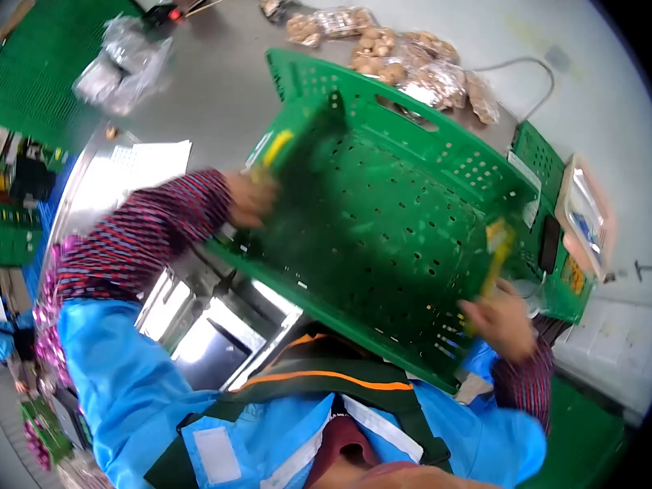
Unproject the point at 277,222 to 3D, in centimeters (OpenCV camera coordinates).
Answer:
(-11.0, -5.1, 56.6)

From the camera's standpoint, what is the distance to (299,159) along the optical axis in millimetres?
584

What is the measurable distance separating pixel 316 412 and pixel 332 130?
588 millimetres

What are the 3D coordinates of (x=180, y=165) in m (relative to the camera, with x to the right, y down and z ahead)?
(-0.414, -0.235, 0.610)

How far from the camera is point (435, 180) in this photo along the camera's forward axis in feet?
1.891

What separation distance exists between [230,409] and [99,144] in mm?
1168

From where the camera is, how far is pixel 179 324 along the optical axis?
0.456 meters

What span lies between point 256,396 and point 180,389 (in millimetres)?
84

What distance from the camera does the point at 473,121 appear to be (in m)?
0.607

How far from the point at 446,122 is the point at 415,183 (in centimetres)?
21.7

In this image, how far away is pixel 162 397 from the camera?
150 millimetres

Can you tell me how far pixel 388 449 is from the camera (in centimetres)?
15.0

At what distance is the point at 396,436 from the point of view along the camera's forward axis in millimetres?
159

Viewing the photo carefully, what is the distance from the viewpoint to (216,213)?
325mm

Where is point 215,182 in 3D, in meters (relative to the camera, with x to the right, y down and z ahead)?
(-0.148, -0.085, 0.309)

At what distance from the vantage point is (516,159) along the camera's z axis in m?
0.550
